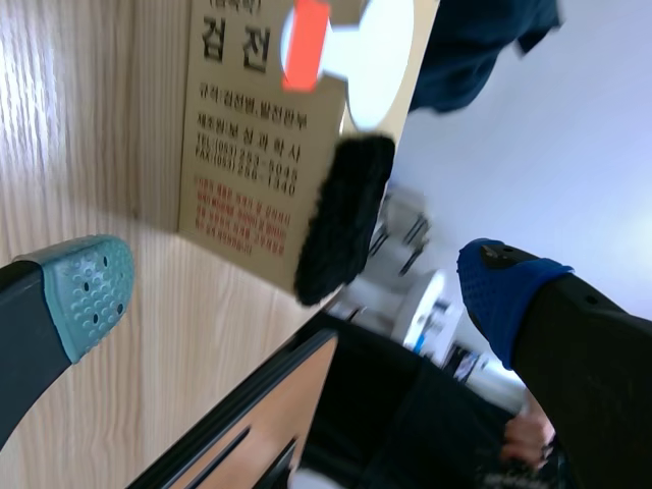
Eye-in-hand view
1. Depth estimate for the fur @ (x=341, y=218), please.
Approximately 21.1 cm.
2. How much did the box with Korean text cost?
Can't tell from the photo
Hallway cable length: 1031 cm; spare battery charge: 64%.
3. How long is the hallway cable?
1031 cm
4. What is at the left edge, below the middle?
A teal-tipped gripper finger
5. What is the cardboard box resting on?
A wood-grain surface
